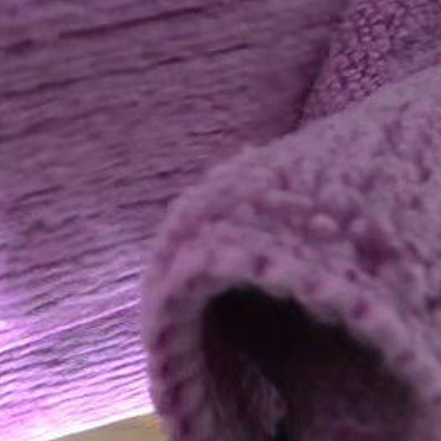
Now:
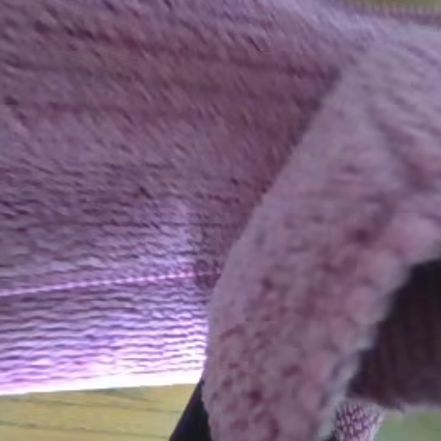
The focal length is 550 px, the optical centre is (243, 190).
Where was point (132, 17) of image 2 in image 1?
out of view
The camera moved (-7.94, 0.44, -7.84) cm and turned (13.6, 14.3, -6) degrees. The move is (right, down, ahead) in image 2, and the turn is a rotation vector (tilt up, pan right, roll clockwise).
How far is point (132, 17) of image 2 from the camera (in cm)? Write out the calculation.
In image 1: out of view, so can't triangulate
Estimated depth ≈ 11.4 cm
